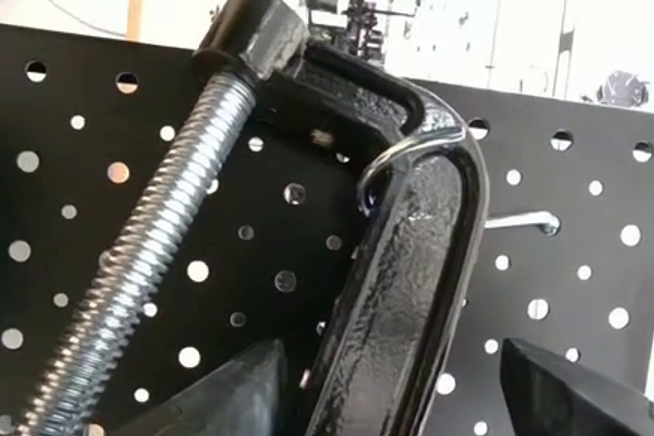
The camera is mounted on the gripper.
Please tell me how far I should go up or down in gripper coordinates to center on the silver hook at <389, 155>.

4.1cm up

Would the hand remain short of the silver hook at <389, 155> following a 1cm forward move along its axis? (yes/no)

yes

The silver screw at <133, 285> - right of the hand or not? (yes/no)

no

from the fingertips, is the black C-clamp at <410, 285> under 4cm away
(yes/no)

yes

